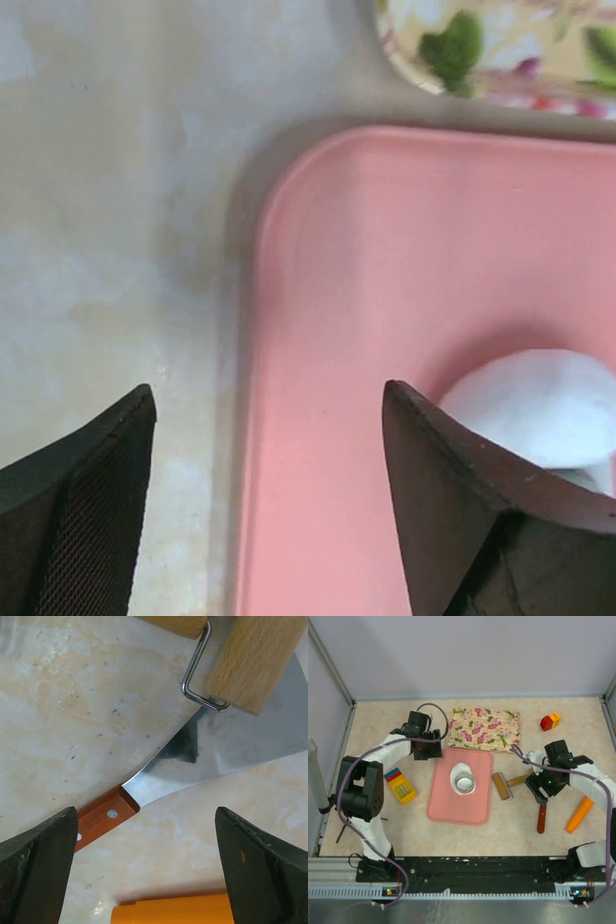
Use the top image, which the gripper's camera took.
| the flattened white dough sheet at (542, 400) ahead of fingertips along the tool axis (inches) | 0.7 |
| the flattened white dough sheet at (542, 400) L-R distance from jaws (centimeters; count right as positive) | 8.7 |
